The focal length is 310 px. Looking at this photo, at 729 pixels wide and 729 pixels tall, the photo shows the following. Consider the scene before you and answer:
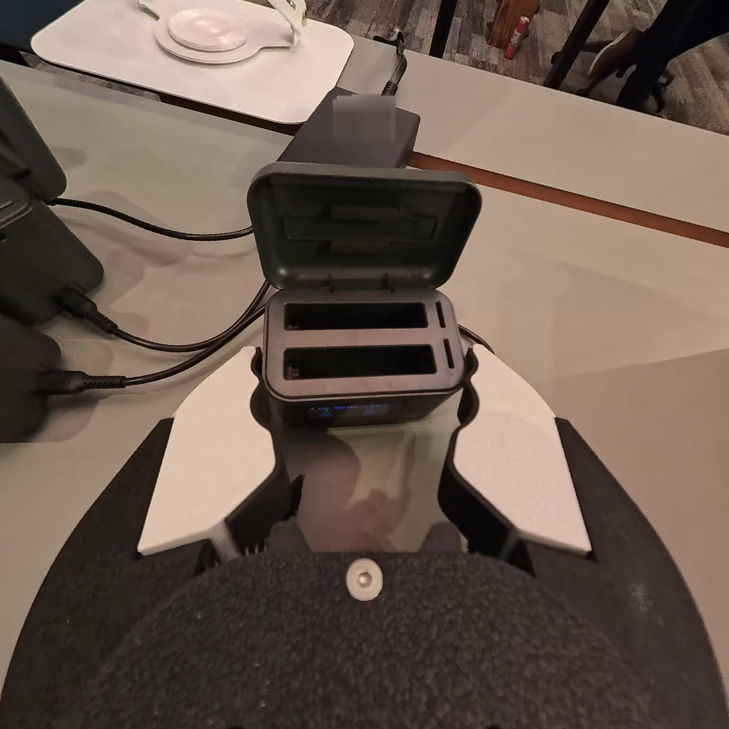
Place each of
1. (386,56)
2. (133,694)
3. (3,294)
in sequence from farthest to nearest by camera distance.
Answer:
(386,56) → (3,294) → (133,694)

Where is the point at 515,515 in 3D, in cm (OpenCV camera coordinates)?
(3.1, 3.1, 6.2)

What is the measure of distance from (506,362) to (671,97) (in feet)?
9.59

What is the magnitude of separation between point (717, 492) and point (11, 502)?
33.0 cm

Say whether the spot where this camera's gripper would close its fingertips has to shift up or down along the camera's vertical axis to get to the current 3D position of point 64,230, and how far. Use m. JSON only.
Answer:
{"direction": "up", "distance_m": 0.052}

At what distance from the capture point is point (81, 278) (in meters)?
0.15

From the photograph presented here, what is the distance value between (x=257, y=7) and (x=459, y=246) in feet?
1.19

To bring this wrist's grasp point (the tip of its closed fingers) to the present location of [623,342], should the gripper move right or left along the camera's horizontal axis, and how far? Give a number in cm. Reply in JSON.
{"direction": "right", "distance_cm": 16.3}

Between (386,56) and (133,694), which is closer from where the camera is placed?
(133,694)

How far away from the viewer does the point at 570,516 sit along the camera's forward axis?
0.204 ft

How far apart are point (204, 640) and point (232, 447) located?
40mm

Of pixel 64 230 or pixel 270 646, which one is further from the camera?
pixel 64 230

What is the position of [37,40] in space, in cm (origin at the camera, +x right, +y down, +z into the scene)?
(-25.0, -24.8, 23.4)

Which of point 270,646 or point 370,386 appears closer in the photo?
point 270,646

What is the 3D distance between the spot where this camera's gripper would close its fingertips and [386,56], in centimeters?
32.8

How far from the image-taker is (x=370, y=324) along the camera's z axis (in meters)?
0.13

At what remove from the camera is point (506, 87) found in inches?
11.86

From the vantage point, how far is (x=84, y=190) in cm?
18.9

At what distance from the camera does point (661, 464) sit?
0.536 ft

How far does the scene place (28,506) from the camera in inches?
4.85

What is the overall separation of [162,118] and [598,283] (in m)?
0.33

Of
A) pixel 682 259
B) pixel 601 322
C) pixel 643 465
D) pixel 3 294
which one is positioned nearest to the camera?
pixel 3 294

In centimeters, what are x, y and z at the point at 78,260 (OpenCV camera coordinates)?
(-13.8, -5.0, 14.7)

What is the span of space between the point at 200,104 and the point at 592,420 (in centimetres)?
35.0

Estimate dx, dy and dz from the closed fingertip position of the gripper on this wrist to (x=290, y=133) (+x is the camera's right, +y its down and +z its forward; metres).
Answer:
(-0.057, -0.171, 0.093)

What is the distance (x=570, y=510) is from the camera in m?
0.06

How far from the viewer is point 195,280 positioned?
174mm
